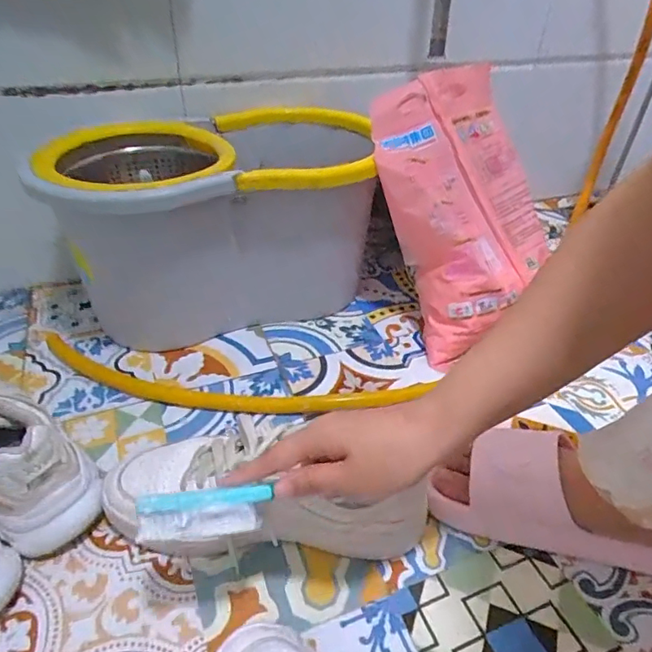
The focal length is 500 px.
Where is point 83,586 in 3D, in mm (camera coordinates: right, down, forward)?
(-204, 219, 421)

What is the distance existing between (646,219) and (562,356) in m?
0.094

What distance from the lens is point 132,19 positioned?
0.736m

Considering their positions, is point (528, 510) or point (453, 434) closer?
point (453, 434)

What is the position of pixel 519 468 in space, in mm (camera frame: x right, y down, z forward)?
(180, 133, 465)

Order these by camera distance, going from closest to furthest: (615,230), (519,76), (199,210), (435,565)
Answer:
(615,230) < (435,565) < (199,210) < (519,76)

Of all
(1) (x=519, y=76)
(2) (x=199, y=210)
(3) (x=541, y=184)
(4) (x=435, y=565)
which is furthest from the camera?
(3) (x=541, y=184)

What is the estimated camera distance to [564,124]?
931 millimetres

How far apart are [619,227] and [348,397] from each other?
347 mm

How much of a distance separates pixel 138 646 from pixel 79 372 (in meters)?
0.337

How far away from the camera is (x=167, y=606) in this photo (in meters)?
0.410

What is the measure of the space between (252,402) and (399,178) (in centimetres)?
31.4

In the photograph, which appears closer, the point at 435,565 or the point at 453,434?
the point at 453,434

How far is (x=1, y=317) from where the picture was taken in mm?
695

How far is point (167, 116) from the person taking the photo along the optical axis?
70.4cm

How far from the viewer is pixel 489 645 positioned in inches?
15.40

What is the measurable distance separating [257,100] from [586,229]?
55.3 centimetres

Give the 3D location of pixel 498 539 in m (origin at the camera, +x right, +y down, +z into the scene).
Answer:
(0.157, 0.194, 0.456)

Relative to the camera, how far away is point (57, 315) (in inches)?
27.53

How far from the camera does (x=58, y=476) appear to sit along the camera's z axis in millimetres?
431

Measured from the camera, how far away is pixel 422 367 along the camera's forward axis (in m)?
0.632

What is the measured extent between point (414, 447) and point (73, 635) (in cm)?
31.1

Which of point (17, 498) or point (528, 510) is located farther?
point (528, 510)
